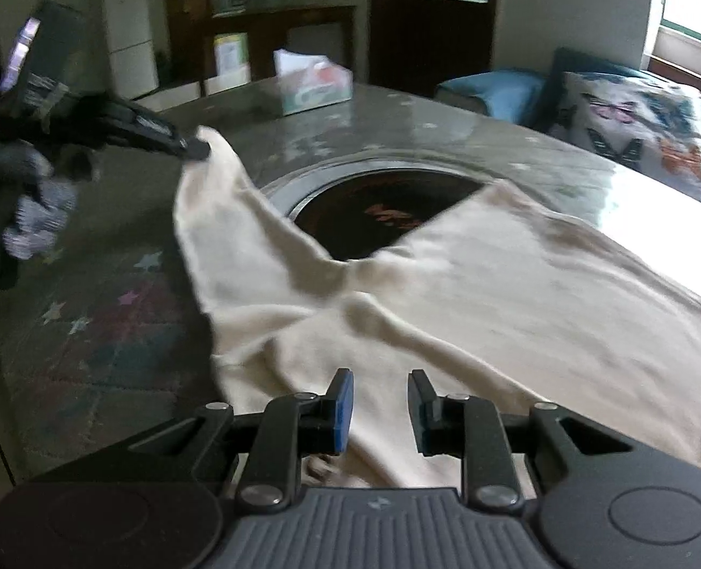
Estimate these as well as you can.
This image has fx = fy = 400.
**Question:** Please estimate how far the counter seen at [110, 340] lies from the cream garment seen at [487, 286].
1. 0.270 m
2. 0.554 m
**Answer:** 1

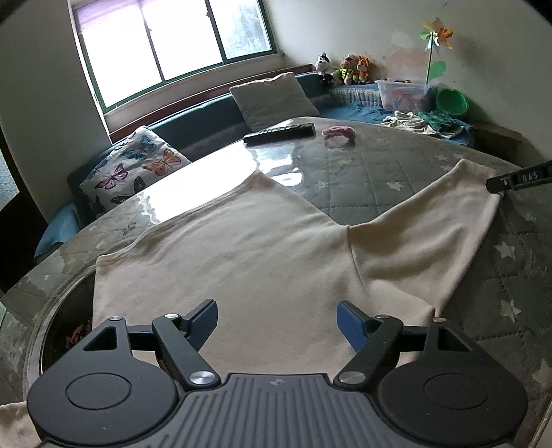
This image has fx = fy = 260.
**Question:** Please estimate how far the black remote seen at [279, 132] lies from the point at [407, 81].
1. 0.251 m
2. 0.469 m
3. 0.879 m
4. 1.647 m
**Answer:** 4

